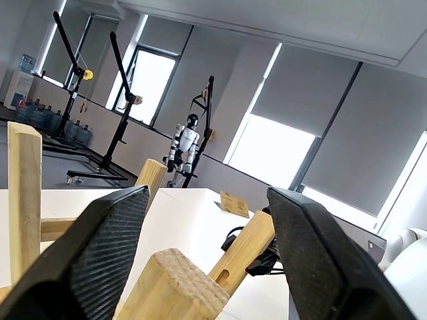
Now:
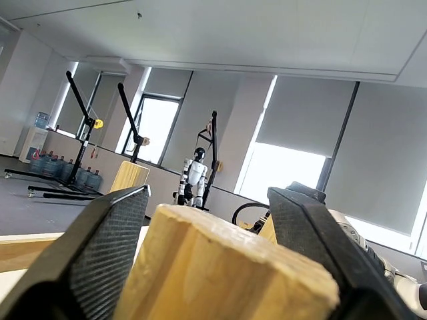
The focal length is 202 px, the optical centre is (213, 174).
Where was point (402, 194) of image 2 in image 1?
[378, 179]
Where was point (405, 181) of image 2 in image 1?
[383, 167]
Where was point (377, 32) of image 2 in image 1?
[388, 12]
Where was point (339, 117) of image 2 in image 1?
[336, 97]
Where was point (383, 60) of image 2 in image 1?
[389, 43]
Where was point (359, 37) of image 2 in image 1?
[369, 14]
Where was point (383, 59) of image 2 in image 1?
[389, 42]
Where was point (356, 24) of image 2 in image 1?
[369, 0]
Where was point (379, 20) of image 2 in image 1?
[391, 0]
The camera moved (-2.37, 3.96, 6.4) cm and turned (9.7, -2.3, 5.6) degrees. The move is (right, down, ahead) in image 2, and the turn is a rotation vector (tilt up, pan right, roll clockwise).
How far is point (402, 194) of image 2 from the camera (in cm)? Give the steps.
In image 1: (378, 179)
Lens distortion: small
Without the rotation = (378, 179) rotated by (-9.7, 2.3, -5.6) degrees = (396, 197)
Shift in x = 396 - 402 = -6 px, too small to triangulate
Depth by eye ≈ 209.0 cm
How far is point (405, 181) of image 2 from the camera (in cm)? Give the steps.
In image 1: (383, 167)
Lens distortion: small
Without the rotation = (383, 167) rotated by (-9.7, 2.3, -5.6) degrees = (398, 184)
Shift in x = 398 - 405 = -7 px, too small to triangulate
Depth by eye ≈ 209.8 cm
